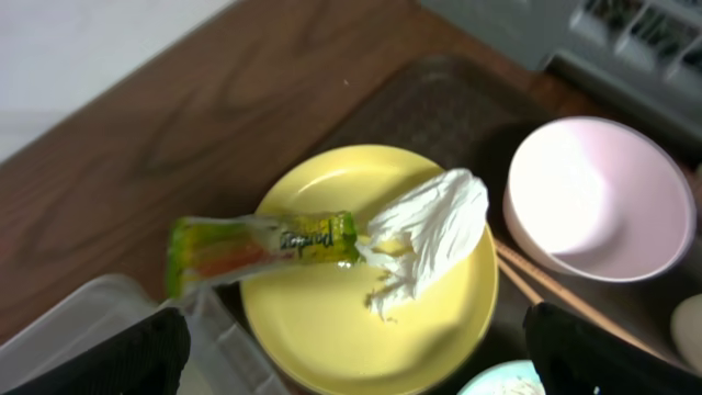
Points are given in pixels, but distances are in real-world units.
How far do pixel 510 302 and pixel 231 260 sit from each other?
0.668 feet

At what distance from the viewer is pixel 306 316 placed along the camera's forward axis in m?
0.261

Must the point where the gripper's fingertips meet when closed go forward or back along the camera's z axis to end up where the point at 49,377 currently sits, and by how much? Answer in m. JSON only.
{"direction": "back", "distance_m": 0.036}

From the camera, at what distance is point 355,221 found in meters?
0.287

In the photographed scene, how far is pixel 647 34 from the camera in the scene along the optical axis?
25.2cm

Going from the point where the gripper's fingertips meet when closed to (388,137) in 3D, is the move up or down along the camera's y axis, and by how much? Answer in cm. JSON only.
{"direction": "up", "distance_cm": 8.7}

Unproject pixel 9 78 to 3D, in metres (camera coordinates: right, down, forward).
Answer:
(-0.279, -0.097, 0.286)

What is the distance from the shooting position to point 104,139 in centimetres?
33.0

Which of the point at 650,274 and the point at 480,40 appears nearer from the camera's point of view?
the point at 650,274

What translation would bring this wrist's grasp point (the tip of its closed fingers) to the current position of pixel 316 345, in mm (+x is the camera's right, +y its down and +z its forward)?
(-26, 71, 158)

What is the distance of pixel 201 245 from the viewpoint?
0.241m

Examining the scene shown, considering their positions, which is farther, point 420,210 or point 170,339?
point 420,210

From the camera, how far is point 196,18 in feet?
1.203

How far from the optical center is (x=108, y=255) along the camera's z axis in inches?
11.36

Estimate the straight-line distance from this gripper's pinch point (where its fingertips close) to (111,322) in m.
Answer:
0.152

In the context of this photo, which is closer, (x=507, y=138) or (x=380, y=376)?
(x=380, y=376)

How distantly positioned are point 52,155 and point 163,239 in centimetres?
14.8

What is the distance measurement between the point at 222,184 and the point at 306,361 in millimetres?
161

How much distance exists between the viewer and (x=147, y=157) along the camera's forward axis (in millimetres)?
322

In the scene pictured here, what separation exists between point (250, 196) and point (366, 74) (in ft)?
0.532

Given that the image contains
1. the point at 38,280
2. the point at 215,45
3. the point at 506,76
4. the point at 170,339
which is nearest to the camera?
the point at 170,339

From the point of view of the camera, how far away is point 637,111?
29.4cm

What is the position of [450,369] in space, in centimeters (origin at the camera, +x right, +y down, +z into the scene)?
(6.3, 11.2, 23.2)

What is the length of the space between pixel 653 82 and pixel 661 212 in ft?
0.335

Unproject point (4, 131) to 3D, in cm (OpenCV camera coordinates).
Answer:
(-30.5, -5.9, 30.8)

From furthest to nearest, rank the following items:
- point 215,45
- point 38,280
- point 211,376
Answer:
point 215,45 → point 38,280 → point 211,376

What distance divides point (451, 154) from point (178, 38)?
301 mm
